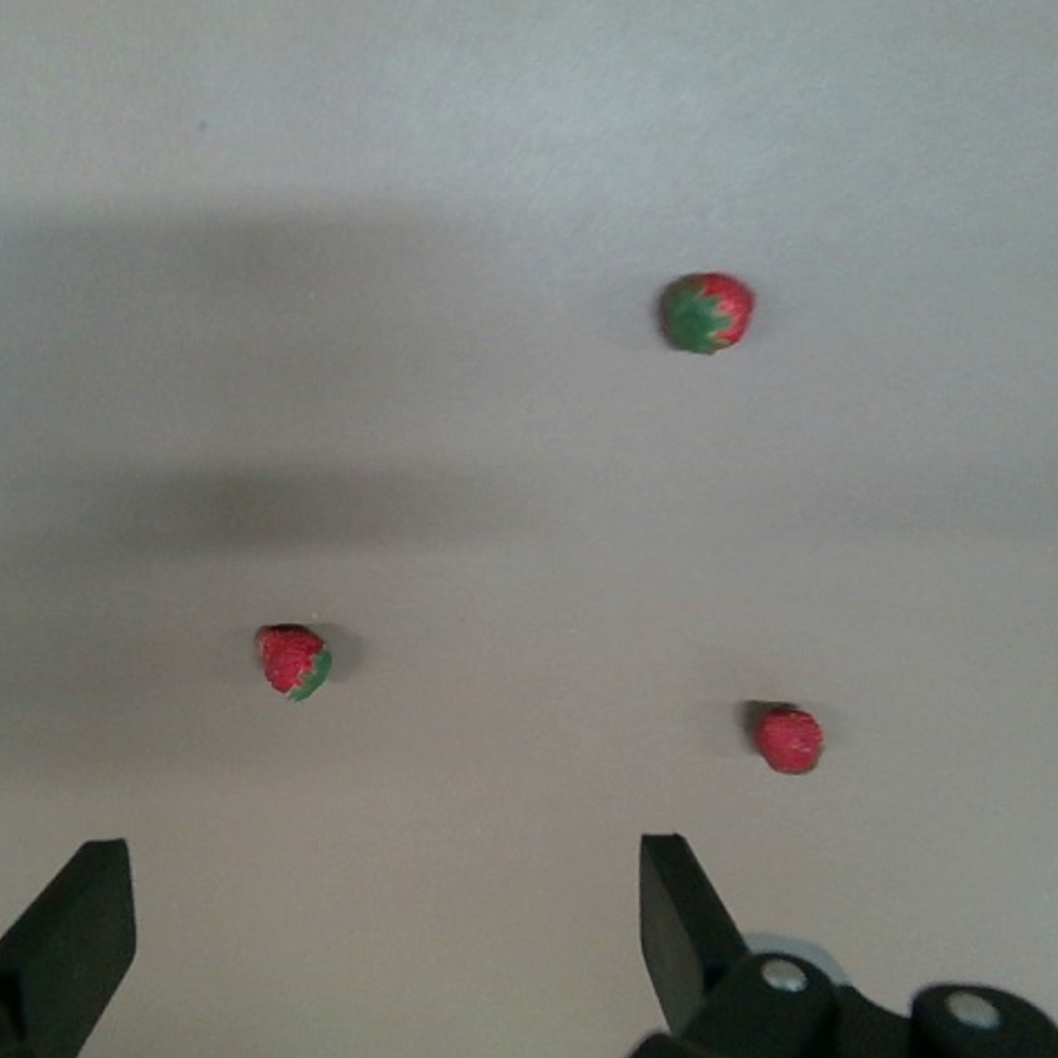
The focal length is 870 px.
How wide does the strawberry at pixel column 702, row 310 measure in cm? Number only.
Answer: 3.5
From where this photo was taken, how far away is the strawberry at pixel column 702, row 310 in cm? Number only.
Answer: 33.6
